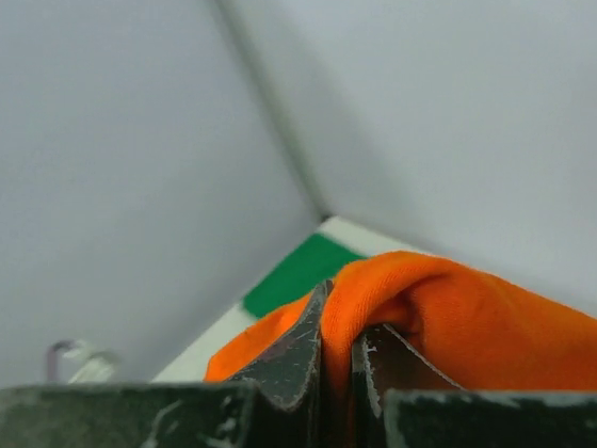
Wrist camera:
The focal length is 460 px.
depth difference (the spot at pixel 590,145 farther than the spot at pixel 344,324): 38.3 cm.
Euclidean distance the spot at pixel 344,324 to the spot at pixel 164,323: 94.9 cm.
camera-nearest of the spot at pixel 491,41 and the green t-shirt @ 299,273: The spot at pixel 491,41.
the spot at pixel 164,323 vs the orange t-shirt @ 514,334 nearer: The orange t-shirt @ 514,334.
deeper object, the spot at pixel 582,25 vs the spot at pixel 152,174: The spot at pixel 152,174.
depth at the spot at pixel 469,367: 10.8 cm.
d(the orange t-shirt @ 514,334, the green t-shirt @ 299,273): 83.3 cm.
